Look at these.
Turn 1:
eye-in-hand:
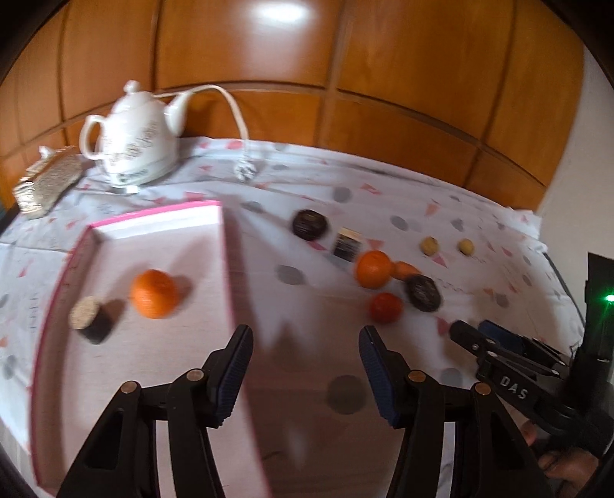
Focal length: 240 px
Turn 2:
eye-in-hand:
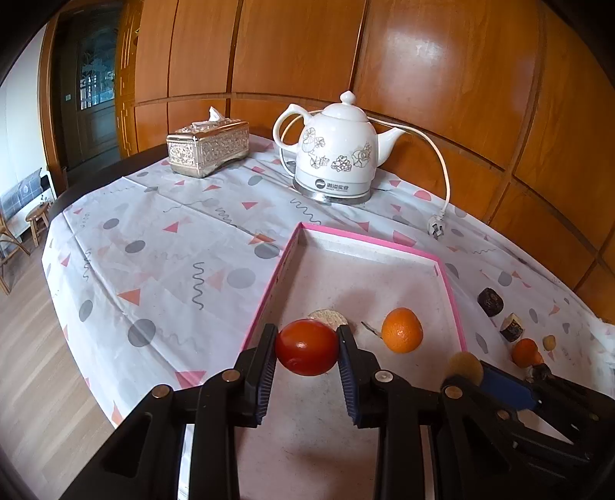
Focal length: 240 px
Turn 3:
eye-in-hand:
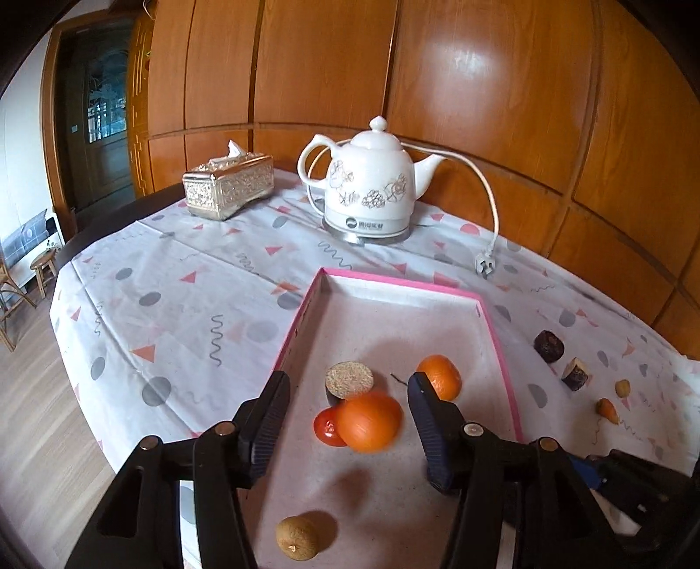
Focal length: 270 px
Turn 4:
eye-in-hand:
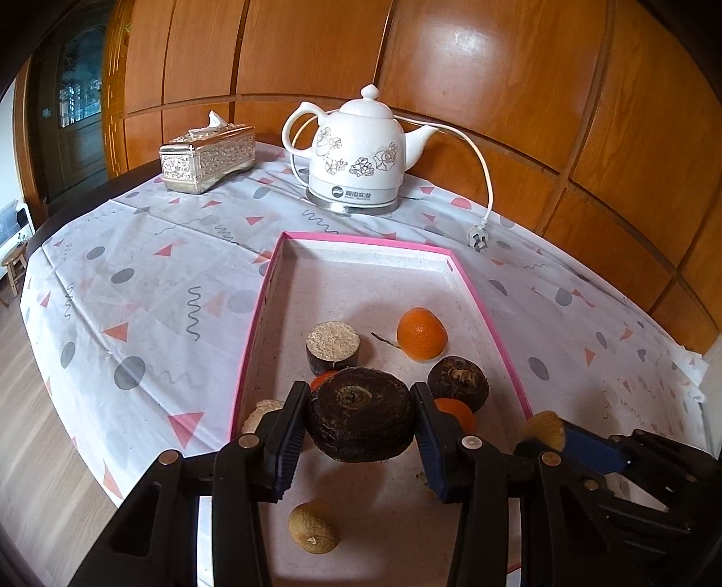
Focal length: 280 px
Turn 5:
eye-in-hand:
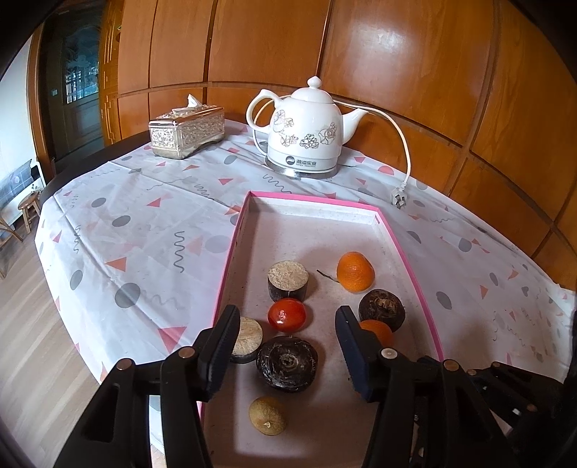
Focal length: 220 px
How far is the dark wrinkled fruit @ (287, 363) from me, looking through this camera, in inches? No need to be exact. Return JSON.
{"result_in": 5}

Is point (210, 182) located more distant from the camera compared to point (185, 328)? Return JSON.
{"result": true}

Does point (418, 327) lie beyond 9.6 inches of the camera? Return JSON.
{"result": false}

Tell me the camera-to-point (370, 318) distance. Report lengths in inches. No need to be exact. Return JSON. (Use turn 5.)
{"result_in": 7}

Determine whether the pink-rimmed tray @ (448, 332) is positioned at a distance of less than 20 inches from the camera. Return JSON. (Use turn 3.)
{"result": true}

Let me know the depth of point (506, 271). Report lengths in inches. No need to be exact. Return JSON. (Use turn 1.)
{"result_in": 12}

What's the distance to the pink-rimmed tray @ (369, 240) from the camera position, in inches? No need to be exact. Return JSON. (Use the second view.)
{"result_in": 11}

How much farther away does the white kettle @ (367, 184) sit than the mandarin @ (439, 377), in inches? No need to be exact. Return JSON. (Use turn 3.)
{"result_in": 7}

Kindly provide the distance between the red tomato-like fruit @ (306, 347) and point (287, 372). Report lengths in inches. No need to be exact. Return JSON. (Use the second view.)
{"result_in": 3}

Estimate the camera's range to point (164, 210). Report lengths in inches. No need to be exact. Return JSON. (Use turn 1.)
{"result_in": 9}

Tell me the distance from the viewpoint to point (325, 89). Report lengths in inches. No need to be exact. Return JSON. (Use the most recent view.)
{"result_in": 17}

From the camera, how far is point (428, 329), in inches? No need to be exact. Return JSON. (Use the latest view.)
{"result_in": 7}

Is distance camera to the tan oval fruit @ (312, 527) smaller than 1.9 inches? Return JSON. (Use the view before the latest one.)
{"result": false}

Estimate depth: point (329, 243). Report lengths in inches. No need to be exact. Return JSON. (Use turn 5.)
{"result_in": 11}

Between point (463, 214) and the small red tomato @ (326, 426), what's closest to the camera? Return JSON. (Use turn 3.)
{"result": "small red tomato @ (326, 426)"}

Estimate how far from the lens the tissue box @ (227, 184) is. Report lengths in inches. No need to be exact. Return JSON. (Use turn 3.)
{"result_in": 17}

